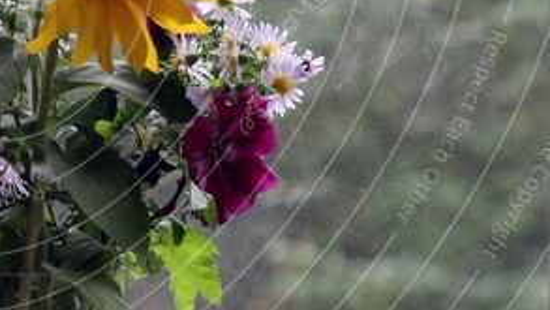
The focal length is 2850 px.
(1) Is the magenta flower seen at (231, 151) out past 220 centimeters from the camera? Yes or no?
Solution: no
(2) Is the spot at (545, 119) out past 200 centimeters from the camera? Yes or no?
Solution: no
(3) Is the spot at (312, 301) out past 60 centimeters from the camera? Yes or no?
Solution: yes
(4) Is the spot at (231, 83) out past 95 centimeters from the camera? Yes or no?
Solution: yes
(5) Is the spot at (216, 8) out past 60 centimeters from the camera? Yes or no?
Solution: yes
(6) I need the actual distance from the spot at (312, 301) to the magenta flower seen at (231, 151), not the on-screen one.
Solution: 24.5 centimeters
